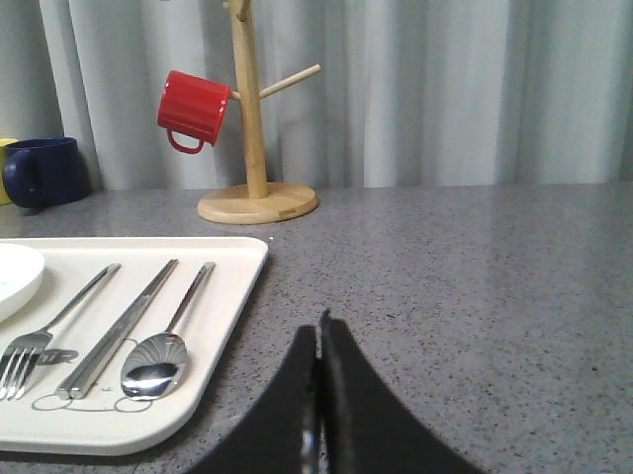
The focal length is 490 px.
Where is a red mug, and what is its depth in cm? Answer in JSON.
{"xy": [192, 108], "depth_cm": 52.7}
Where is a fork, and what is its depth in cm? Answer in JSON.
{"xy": [25, 350], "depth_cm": 30.0}
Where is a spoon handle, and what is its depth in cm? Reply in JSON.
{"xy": [208, 267], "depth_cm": 43.0}
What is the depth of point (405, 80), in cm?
62.5
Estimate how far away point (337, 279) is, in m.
0.404
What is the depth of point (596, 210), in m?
0.542
